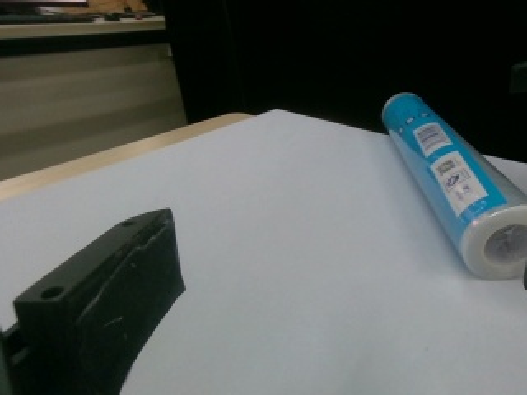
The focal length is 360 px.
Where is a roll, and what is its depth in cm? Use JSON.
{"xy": [448, 176], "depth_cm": 27.6}
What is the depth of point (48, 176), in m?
0.429
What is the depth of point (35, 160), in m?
1.244
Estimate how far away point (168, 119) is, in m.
1.631
